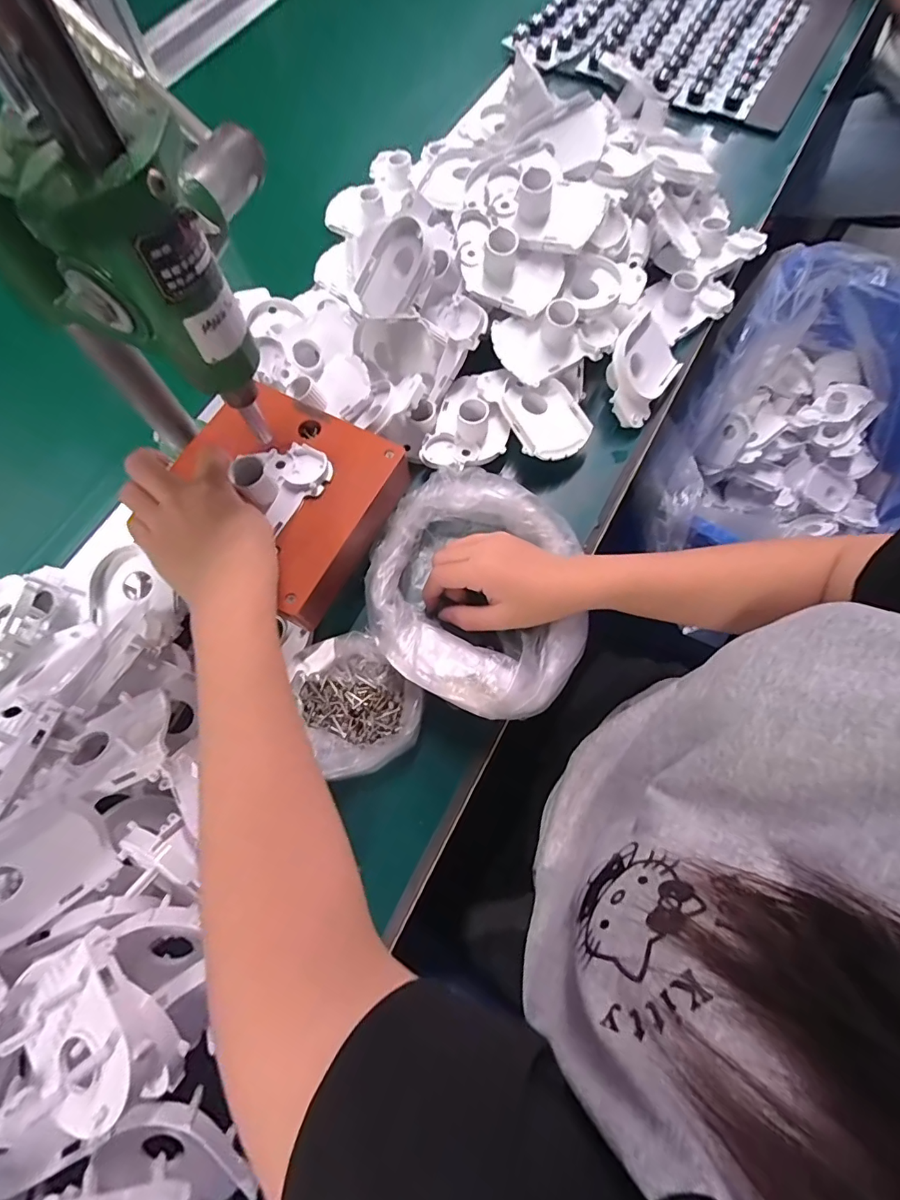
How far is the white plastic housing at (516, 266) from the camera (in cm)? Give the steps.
Endpoints: (456, 231), (564, 280)
Actual size: about 10.3 cm
Size in pixels = sqrt((564 - 456)^2 + (280 - 231)^2) = 119 px
Focal length: about 490 px
Depth = focal length * actual size / size in pixels = 490 * 10.3 / 119 = 42.4 cm
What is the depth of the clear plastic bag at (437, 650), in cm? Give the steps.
Endpoints: (478, 467), (478, 716)
Actual size: about 19.4 cm
Size in pixels = 716 - 467 = 249 px
Depth = focal length * actual size / size in pixels = 490 * 19.4 / 249 = 38.2 cm
